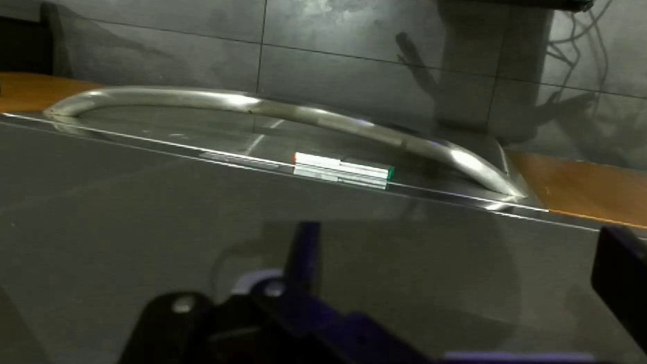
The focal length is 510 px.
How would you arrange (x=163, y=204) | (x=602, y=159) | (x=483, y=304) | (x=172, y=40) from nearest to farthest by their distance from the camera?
1. (x=483, y=304)
2. (x=163, y=204)
3. (x=602, y=159)
4. (x=172, y=40)

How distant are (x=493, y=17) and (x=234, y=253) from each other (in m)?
1.012

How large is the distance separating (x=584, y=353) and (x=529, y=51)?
0.976 meters

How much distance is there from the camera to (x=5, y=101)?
677 millimetres

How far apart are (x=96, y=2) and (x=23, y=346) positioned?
1179 mm

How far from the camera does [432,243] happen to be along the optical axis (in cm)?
43.6

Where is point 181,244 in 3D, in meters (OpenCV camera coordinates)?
(-0.137, 0.061, 0.508)

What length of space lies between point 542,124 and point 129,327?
3.517 ft

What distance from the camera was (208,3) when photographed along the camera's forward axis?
140.9cm

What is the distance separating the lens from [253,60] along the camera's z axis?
140.5 cm

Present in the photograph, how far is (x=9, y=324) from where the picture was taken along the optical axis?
575mm

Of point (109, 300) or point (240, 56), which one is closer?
point (109, 300)

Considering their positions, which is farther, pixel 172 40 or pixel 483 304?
pixel 172 40

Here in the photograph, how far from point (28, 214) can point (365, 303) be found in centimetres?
35.2

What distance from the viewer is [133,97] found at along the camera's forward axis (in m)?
0.671

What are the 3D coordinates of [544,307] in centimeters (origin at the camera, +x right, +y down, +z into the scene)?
(18.9, 10.7, 42.1)

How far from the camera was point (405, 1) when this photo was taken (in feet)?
4.197

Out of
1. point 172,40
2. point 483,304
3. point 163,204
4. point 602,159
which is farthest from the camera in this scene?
point 172,40

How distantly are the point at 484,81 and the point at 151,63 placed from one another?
0.915 metres

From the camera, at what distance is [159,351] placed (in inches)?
3.75

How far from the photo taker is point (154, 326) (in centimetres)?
10.3

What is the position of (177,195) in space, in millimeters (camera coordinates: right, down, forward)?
(-138, 13, 499)
